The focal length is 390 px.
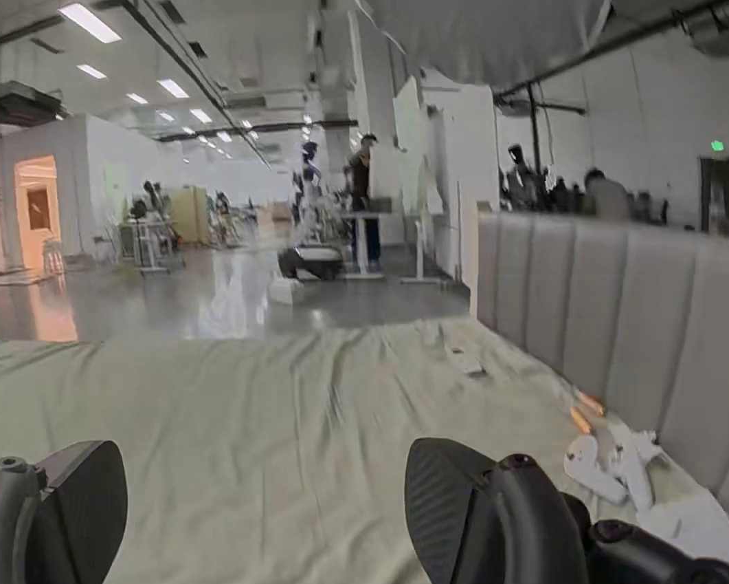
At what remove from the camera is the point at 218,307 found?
3.352 meters

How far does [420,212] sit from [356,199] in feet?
2.805

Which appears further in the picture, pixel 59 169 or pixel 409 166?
pixel 59 169

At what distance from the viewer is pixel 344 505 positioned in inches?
19.95

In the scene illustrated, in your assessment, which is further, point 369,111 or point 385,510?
point 369,111

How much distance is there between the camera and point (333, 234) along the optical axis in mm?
4889

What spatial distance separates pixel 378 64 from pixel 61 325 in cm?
588.2

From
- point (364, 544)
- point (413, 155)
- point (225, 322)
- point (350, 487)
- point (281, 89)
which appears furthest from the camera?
point (281, 89)

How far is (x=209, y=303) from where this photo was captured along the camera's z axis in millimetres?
3528

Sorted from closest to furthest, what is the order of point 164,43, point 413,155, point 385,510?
point 385,510 < point 413,155 < point 164,43

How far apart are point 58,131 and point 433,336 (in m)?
7.907

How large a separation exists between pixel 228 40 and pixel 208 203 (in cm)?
372.4

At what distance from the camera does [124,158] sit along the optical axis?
6.448 m

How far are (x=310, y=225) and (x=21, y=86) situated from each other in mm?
5789

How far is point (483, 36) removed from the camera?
1073mm

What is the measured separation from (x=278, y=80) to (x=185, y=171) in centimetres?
276.9

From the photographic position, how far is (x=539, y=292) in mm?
933

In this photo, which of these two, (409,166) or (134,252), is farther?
(134,252)

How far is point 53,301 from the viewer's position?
11.807 ft

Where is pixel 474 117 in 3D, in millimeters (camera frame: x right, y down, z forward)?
(950, -1369, 2931)

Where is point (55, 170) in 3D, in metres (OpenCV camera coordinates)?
(-5.717, -2.324, 5.491)

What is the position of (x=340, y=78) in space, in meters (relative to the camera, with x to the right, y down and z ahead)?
(-0.301, -4.207, 7.024)

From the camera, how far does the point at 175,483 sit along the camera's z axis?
510 mm
